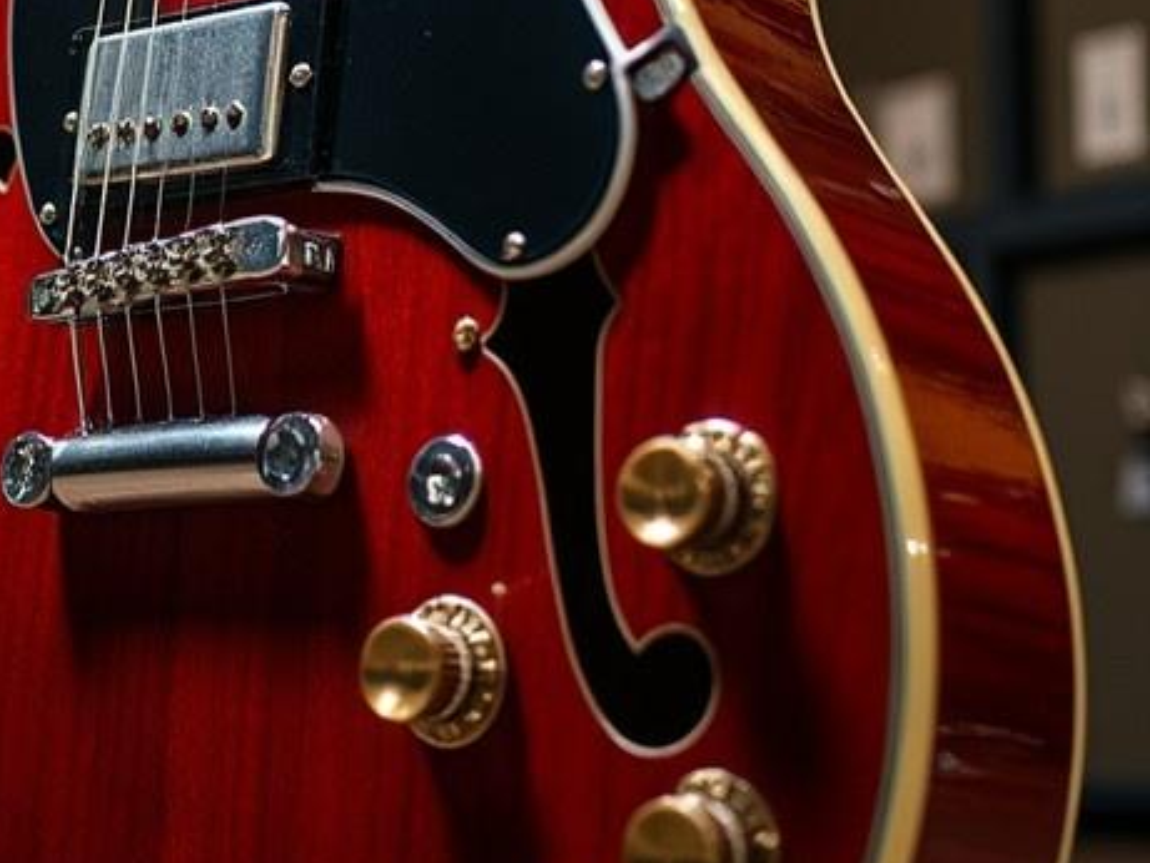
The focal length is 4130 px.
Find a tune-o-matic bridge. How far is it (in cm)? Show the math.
Pixel: (185, 268)
Edge pixels: (26, 295), (335, 243)
Apparent size = √((335 - 26)² + (295 - 243)²) = 313 px
Physical size ≈ 9.0 cm
Distance from the camera = focal length · physical size / apparent size = 4130 · 9.0 / 313 = 118.8 cm
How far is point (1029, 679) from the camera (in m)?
1.08
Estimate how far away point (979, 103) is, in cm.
266.8
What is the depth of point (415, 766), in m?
1.13
